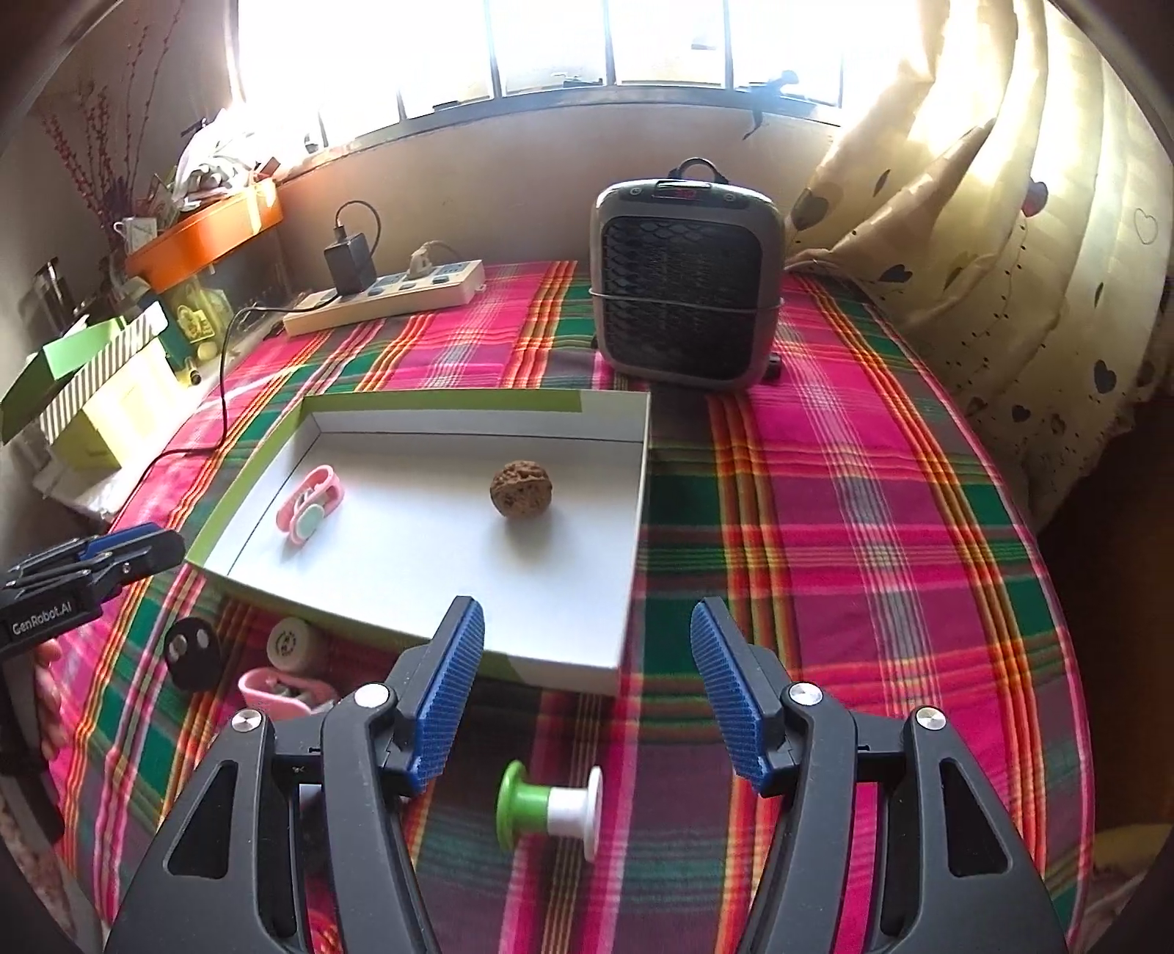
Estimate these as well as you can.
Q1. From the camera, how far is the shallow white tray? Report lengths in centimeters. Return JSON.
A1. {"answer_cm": 22.1}

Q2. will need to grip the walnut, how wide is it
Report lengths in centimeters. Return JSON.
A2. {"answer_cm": 3.0}

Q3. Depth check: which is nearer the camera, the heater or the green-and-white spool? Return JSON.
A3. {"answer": "green-and-white spool"}

